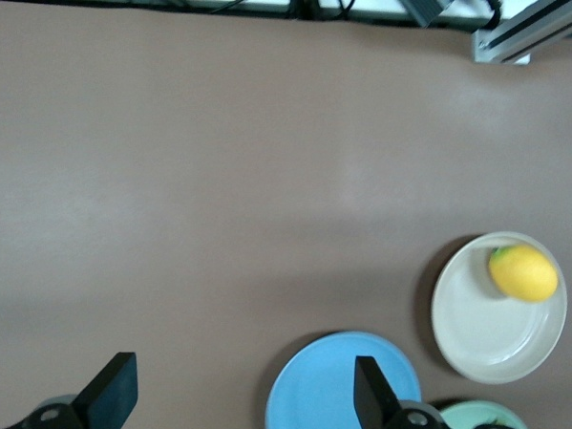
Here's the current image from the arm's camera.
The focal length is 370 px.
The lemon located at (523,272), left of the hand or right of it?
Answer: right
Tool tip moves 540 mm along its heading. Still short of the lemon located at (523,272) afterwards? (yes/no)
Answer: no
